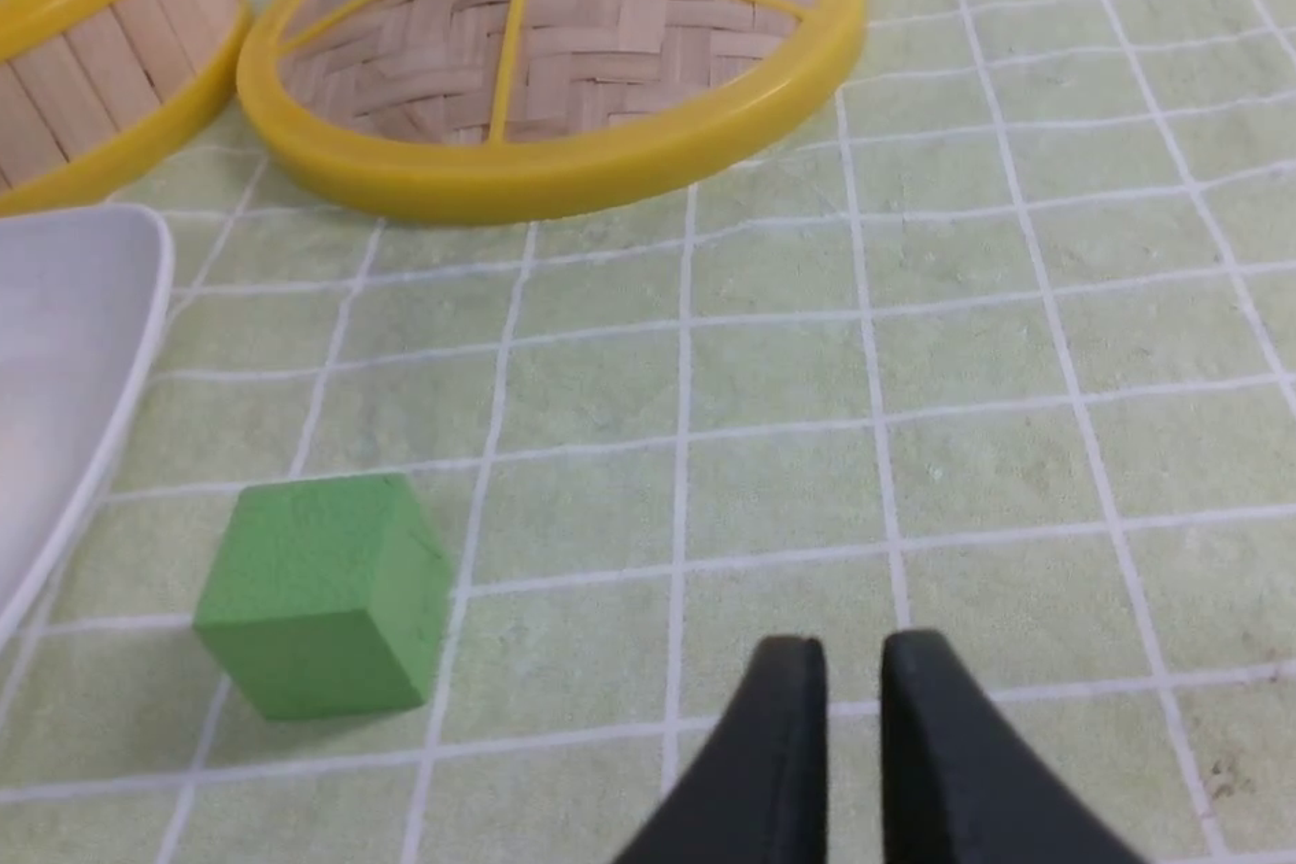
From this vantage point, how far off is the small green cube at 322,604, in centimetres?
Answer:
23.6 cm
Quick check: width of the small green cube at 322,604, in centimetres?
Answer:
5.2 cm
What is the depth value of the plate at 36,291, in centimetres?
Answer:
36.1 cm
